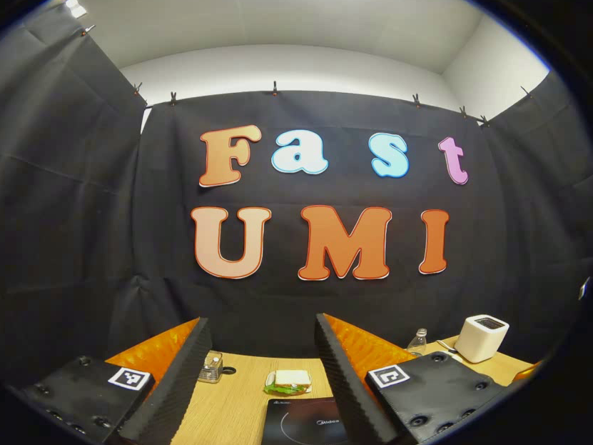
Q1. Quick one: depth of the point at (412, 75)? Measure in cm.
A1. 182.8 cm, roughly.

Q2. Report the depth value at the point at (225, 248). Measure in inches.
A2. Roughly 33.0 in.

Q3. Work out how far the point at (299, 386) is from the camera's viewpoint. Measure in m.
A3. Its depth is about 0.505 m.

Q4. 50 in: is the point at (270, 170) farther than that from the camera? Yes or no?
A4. No

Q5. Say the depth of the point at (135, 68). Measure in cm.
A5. I'd say 177.9 cm.

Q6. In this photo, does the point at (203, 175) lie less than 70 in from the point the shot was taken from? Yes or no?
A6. Yes

